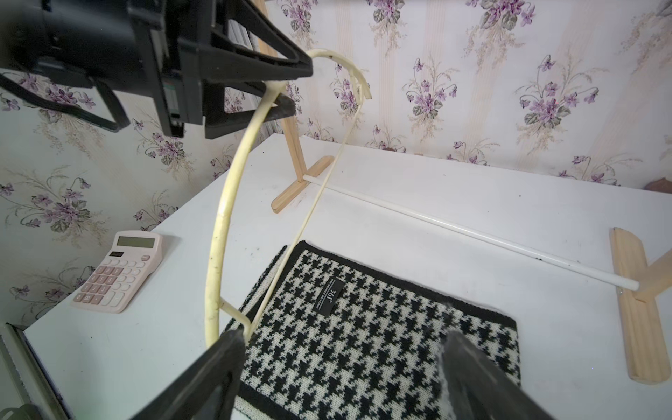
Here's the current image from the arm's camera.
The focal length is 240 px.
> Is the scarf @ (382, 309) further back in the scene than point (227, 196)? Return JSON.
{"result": true}
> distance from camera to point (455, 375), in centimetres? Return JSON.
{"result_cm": 8.1}
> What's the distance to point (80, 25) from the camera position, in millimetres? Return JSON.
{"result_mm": 118}
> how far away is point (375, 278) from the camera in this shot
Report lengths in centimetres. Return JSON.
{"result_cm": 36.6}
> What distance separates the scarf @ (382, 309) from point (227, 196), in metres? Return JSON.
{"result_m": 0.256}
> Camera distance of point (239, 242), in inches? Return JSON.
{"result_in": 19.4}
